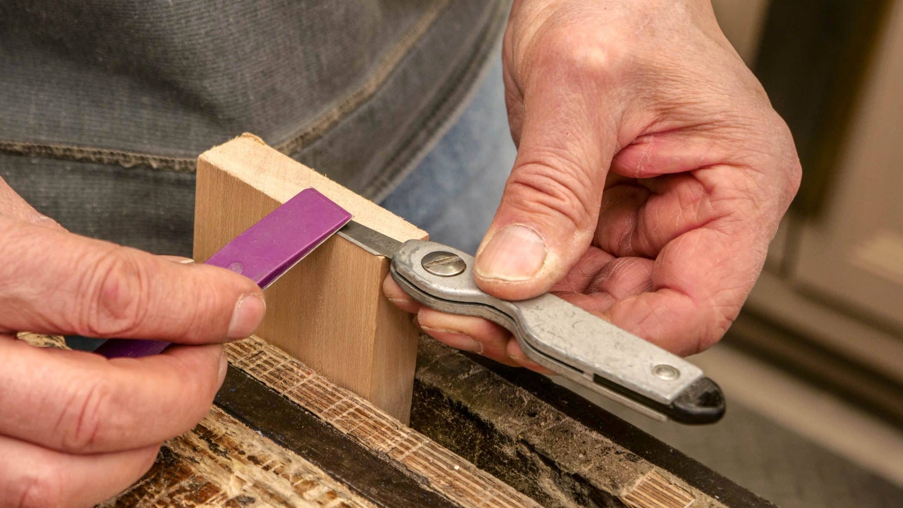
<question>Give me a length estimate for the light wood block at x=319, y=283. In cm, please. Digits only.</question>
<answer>9</answer>
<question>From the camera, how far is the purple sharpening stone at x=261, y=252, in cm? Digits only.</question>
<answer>32</answer>
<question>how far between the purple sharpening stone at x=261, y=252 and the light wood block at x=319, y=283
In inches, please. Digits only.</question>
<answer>1</answer>
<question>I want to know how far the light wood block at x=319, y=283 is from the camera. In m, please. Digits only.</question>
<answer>0.34</answer>
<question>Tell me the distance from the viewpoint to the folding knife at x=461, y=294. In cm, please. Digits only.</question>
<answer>33</answer>
